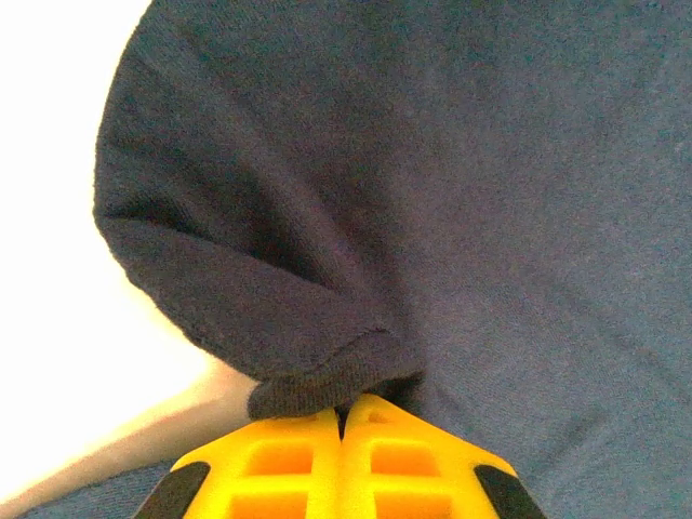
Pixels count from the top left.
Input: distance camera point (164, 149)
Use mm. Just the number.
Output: 85
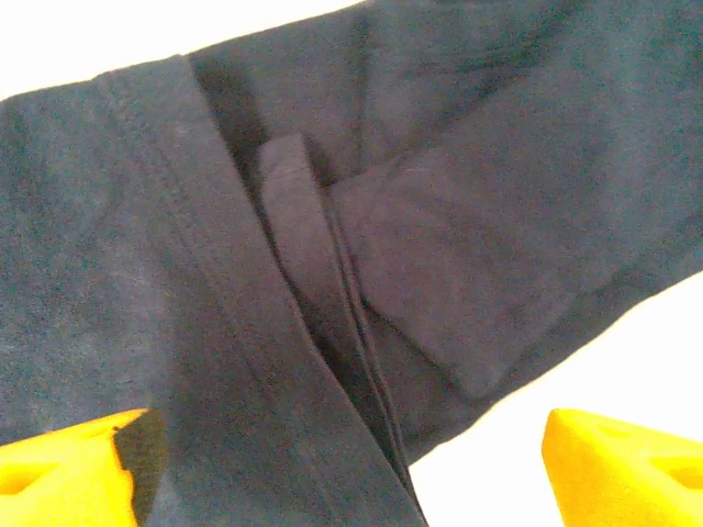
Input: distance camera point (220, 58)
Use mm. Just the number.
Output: 143
